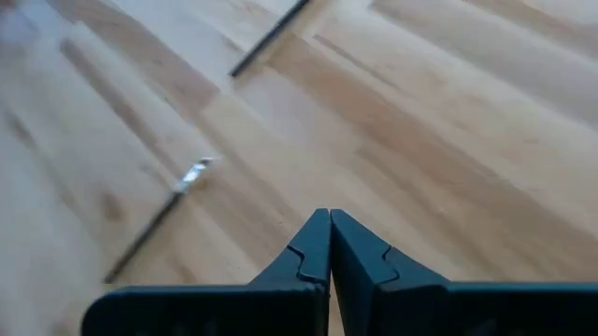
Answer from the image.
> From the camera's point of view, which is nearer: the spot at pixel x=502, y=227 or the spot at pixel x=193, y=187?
spot at pixel x=502, y=227
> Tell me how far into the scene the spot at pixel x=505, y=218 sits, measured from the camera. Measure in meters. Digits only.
0.198
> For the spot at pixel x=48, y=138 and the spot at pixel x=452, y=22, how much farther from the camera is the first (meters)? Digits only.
0.091
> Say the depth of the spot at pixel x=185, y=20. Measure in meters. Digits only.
0.313
